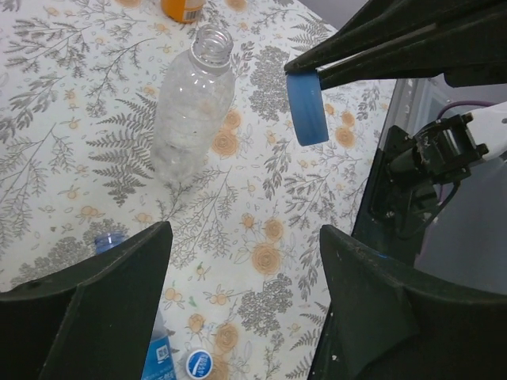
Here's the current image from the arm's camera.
Could a parallel gripper set to 2.3 cm close around the blue cap at (303, 86)? Yes or no?
yes
I want the one farther from the camera, the short orange bottle at (187, 15) or the blue cap at (303, 86).
the short orange bottle
how long the blue cap at (303, 86) in real life
~2.9 cm
